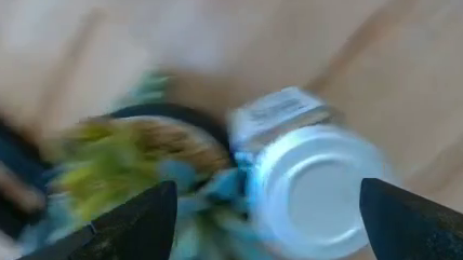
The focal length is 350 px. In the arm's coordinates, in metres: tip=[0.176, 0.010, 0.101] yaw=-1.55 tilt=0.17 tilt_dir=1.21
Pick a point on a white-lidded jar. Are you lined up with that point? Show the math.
White-lidded jar: pixel (309, 158)
Going straight down, the gripper lands at: (265, 188)
Gap right in the picture: about 0.014 m
Gap up in the picture: about 0.010 m
Picture right, in the arm's axes = (cos(yaw), sin(yaw)) = (cos(-1.55), sin(-1.55)) = (0.021, -1.000)
Picture up, in the arm's axes = (-sin(yaw), cos(yaw)) = (1.000, 0.021)
Move = gap right * picture right + gap up * picture up = 0.014 * (0.021, -1.000) + 0.010 * (1.000, 0.021) = (0.010, -0.014) m
Goal = tip + move = (0.176, 0.010) + (0.010, -0.014) = (0.186, -0.004) m
Length of the move = sqrt(0.010^2 + (-0.014)^2) = 0.017 m
Lined up (within 0.02 m)? 0.017 < 0.02, so yes
